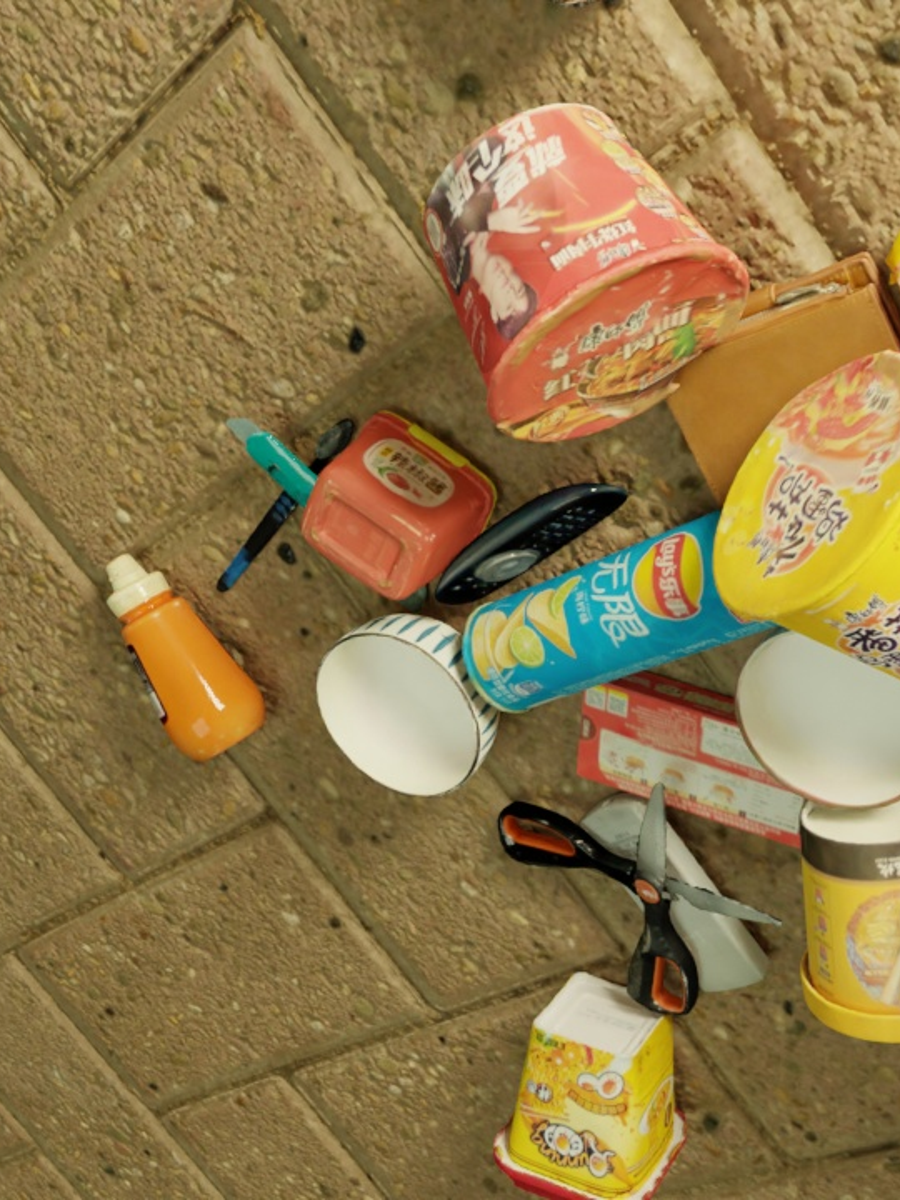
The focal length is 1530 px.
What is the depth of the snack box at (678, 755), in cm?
91.5
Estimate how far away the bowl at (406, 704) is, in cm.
95.6
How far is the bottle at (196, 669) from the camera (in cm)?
103.9
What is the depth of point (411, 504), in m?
0.849
